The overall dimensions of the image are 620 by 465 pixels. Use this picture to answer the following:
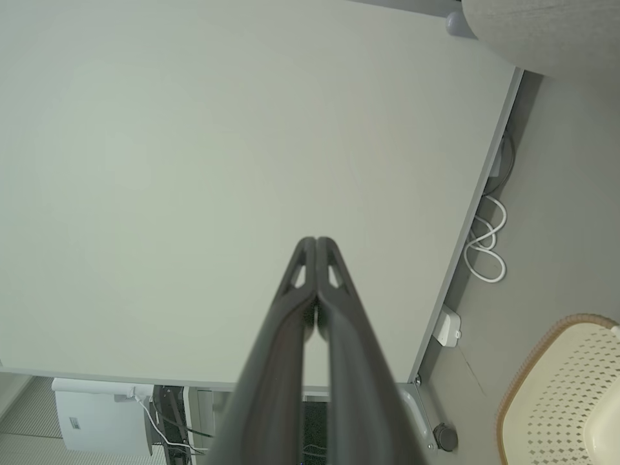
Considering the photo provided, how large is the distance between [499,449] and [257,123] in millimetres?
677

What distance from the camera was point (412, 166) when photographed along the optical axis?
0.67m

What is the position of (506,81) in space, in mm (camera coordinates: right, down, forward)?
(386, -298, 599)

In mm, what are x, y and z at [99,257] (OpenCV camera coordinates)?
(-475, 56, 721)

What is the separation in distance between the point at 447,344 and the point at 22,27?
114.2 cm

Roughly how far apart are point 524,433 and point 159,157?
2.590 ft

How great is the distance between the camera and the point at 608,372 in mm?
410

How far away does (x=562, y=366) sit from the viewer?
0.41m

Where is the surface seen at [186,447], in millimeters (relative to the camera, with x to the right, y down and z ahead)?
(-401, 698, 1022)

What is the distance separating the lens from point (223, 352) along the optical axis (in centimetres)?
86.8

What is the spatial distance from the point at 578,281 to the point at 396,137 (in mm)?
413

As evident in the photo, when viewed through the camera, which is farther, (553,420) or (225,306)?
(225,306)

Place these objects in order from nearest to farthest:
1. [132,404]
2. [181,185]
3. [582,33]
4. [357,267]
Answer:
[582,33] < [181,185] < [357,267] < [132,404]

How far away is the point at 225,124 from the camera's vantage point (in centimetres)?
61.0

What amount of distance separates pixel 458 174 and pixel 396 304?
36.2cm

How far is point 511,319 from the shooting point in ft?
2.17

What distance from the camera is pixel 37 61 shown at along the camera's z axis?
1.788ft

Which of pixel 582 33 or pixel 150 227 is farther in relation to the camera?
pixel 150 227

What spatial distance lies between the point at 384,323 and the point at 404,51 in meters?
0.64

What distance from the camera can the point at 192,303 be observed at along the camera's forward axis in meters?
0.79

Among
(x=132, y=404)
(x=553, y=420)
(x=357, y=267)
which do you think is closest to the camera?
(x=553, y=420)

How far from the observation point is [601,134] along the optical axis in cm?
48.6

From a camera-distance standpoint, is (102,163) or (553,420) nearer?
(553,420)
